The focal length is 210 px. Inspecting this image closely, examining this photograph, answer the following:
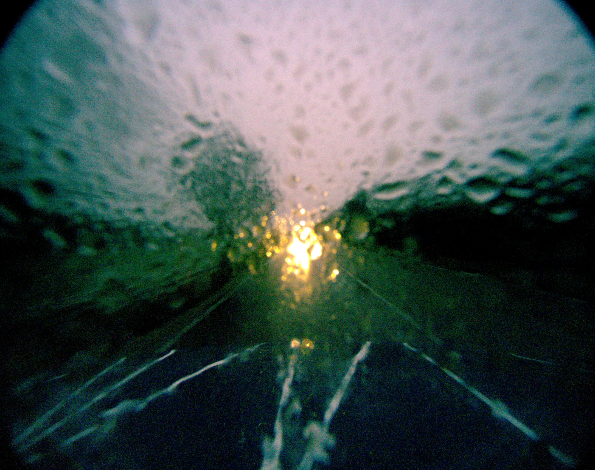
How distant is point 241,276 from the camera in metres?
9.33

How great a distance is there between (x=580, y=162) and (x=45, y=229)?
19.8 meters

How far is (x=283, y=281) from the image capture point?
7.52 metres

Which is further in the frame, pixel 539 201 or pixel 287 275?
pixel 539 201

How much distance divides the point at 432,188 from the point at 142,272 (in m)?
31.2

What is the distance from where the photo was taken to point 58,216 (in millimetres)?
4557

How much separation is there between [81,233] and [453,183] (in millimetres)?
23479

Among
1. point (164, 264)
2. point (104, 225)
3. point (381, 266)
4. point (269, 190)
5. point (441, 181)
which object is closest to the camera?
point (104, 225)

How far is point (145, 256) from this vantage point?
45.5m

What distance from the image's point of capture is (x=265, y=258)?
15.7 meters

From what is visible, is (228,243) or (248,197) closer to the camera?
(228,243)

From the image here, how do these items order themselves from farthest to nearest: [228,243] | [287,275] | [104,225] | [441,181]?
[441,181], [228,243], [287,275], [104,225]

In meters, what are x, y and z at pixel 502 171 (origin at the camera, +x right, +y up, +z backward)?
(16.02, 5.14, -16.41)

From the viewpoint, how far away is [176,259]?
124 feet

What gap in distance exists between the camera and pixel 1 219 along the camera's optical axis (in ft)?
13.0

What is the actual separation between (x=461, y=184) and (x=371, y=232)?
11911 mm

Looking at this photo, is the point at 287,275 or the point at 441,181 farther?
the point at 441,181

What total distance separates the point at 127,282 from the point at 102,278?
482 centimetres

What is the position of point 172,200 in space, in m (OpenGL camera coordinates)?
(-8.25, 2.43, -13.71)

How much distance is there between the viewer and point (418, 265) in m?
10.2

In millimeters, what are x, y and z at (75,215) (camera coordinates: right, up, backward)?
(-5346, 517, -5002)

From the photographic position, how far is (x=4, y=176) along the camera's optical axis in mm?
3804

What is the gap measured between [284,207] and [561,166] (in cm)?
2942
